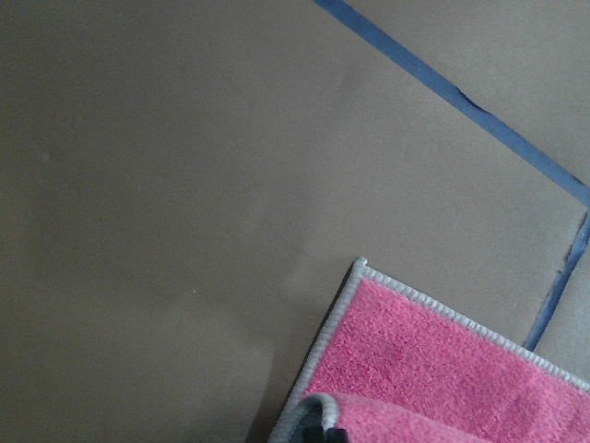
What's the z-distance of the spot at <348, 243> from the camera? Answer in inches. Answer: 8.8
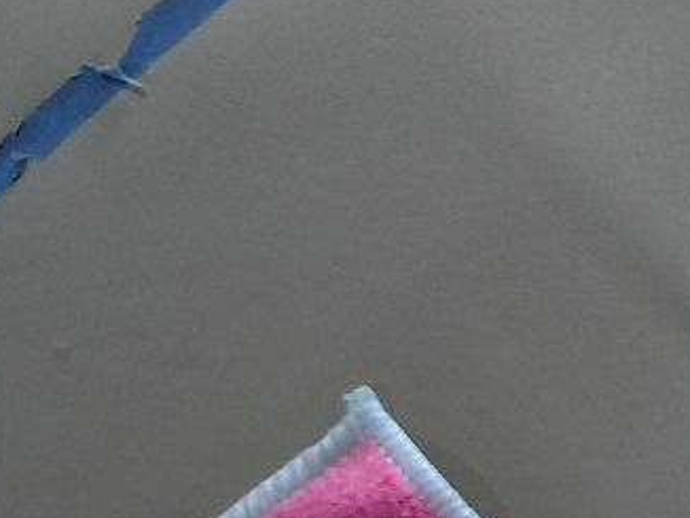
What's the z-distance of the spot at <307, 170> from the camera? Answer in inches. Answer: 8.6
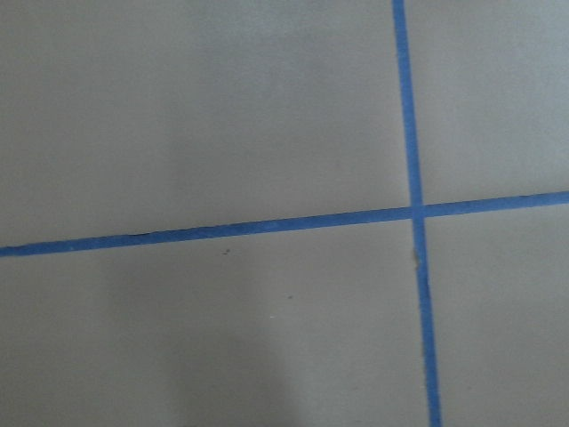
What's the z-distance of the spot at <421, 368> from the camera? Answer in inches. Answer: 13.3
